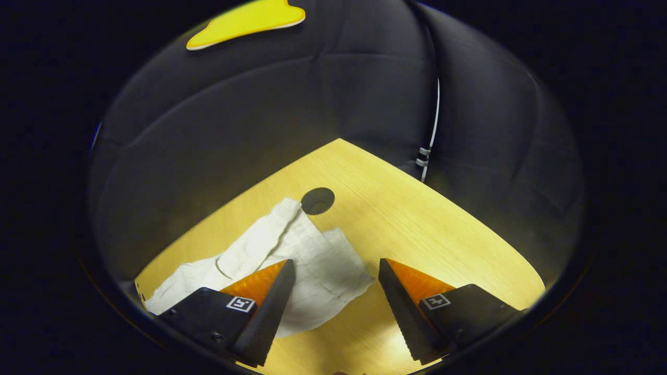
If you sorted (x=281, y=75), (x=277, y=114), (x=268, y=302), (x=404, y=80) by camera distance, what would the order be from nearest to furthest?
(x=268, y=302)
(x=281, y=75)
(x=277, y=114)
(x=404, y=80)

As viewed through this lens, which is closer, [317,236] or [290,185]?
[317,236]

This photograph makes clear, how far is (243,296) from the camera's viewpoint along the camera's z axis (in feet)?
0.243

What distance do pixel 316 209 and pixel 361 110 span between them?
25.8 cm

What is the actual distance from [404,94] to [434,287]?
16.54 inches

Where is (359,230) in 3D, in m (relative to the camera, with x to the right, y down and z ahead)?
(0.030, 0.052, 0.190)

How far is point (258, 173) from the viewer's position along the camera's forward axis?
299 millimetres

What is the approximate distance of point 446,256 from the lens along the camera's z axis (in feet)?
0.445

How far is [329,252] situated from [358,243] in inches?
1.38

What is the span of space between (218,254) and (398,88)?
511 millimetres

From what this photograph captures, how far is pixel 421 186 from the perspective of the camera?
0.214 m

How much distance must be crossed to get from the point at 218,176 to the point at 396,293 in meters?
0.313

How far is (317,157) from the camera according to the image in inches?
12.77

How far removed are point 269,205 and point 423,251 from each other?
23.2 cm

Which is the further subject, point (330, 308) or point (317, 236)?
point (317, 236)

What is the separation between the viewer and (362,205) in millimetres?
216

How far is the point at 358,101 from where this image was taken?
0.300 metres

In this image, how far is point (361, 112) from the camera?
32.2cm

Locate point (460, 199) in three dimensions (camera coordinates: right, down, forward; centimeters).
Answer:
(39.2, 2.7, 41.0)

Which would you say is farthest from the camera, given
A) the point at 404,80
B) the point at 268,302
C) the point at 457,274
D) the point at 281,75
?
the point at 404,80

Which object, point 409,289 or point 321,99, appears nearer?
point 409,289

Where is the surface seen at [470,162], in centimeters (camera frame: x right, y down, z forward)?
(36.7, -9.1, 33.0)

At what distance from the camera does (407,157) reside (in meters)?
0.447
